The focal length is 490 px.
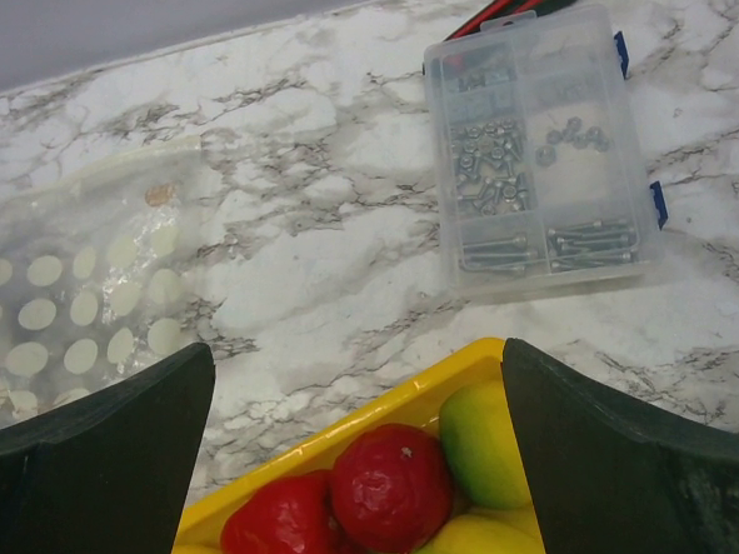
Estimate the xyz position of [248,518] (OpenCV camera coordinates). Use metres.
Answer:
(-0.076, 0.152, 0.305)

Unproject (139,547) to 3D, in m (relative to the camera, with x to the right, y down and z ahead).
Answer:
(-0.048, 0.056, 0.101)

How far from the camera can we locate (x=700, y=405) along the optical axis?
300 mm

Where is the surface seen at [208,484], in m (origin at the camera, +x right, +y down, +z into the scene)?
(-0.127, 0.164, 0.383)

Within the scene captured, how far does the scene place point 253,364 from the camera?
40.1cm

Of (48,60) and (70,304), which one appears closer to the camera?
(70,304)

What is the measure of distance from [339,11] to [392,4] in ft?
0.17

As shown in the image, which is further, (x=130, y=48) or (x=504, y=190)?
(x=130, y=48)

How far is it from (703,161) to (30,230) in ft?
2.05

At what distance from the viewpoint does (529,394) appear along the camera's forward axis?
121 millimetres

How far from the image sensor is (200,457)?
1.285 feet

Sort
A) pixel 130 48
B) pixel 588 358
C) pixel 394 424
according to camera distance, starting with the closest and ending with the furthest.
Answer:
pixel 394 424 → pixel 588 358 → pixel 130 48

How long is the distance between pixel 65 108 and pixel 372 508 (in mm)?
558

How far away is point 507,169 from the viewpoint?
0.35 m

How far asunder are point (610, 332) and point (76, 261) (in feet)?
1.60

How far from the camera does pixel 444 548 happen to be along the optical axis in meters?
0.27

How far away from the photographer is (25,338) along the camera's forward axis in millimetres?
483

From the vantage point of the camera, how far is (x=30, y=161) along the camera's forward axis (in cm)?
55.5

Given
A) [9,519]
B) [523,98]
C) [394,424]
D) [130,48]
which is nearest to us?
[9,519]

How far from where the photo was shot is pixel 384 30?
0.46 meters

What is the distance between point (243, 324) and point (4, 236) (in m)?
0.33

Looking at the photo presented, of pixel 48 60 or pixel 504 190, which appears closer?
pixel 504 190

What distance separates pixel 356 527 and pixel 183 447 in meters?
0.18
